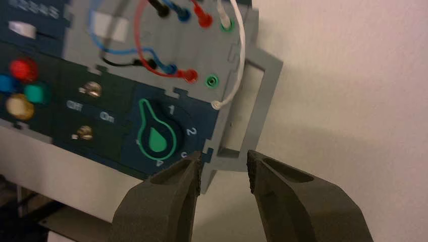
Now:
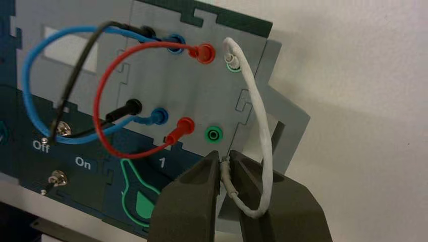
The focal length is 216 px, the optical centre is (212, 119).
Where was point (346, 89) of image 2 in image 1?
[319, 62]
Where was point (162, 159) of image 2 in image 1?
[171, 107]
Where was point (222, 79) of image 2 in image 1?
[217, 38]
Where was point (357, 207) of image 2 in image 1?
[341, 168]
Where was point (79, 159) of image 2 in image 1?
[103, 114]
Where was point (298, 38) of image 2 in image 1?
[278, 25]
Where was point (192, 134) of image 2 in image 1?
[195, 83]
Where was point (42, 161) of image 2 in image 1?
[73, 119]
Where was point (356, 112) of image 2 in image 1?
[329, 80]
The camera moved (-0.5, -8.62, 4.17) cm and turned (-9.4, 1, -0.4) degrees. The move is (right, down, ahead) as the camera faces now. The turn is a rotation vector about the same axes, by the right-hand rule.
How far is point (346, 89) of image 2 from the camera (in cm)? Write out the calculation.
Same point in image 1: (319, 62)
Lens distortion: small
Corrected for the turn = (319, 62) rotated by (9.4, -1, 0.4) degrees = (321, 24)
Shift in y = 24 - 89 = -65 px
Pixels from centre = 24 - 119 = -95 px
Depth = (focal length · move down - pixels from centre · move ahead) / shift = (216 · (-8.62) - (-95) · 4.17) / (-65) = (-1861.92 - (-396.15)) / (-65) = -1465.77 / (-65) = 22.6 cm
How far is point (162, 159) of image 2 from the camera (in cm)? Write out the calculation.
Same point in image 1: (171, 107)
Lens distortion: small
Corrected for the turn = (171, 107) rotated by (9.4, -1, 0.4) degrees = (166, 70)
Shift in y = 70 - 159 = -89 px
Pixels from centre = 70 - 119 = -49 px
Depth = (focal length · move down - pixels from centre · move ahead) / shift = (216 · (-8.62) - (-49) · 4.17) / (-89) = (-1861.92 - (-204.33)) / (-89) = -1657.59 / (-89) = 18.6 cm
